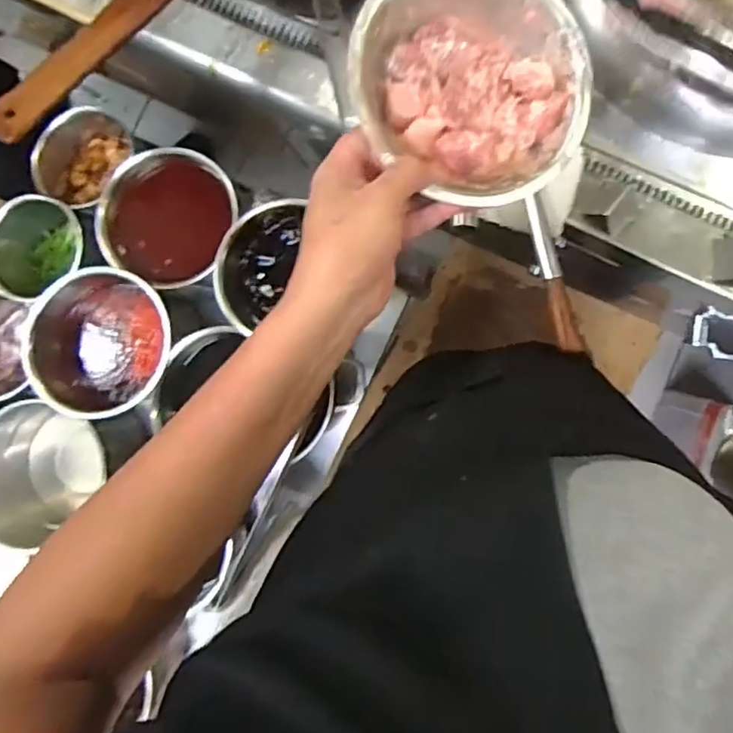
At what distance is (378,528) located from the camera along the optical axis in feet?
1.00

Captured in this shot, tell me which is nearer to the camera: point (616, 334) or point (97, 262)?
point (97, 262)

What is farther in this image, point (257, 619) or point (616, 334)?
point (616, 334)

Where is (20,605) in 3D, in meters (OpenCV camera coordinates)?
(-0.169, 0.114, 0.353)

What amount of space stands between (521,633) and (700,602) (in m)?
0.09

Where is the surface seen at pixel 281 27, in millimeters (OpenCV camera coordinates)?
(-112, -450, 754)

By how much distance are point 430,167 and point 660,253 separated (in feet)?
1.19

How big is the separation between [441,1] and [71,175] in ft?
1.76

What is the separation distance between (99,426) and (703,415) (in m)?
1.05

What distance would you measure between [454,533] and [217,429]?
0.485ft

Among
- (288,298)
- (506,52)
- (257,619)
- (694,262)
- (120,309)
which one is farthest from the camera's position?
(120,309)

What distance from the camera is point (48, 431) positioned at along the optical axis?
811 millimetres

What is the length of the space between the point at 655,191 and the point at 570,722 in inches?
27.23

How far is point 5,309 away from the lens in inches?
32.06

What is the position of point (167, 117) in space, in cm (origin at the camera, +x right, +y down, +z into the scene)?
(-50.7, -65.6, 155.8)

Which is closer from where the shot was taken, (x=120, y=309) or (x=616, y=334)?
(x=120, y=309)

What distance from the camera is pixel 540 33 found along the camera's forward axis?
1.311 ft

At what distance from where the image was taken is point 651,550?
0.26 meters

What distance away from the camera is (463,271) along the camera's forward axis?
4.694 ft

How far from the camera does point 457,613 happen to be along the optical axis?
229 mm

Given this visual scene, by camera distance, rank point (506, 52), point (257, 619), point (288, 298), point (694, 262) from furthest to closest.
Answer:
point (694, 262) → point (506, 52) → point (288, 298) → point (257, 619)

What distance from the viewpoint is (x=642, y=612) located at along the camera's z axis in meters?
0.24

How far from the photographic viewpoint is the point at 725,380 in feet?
4.45
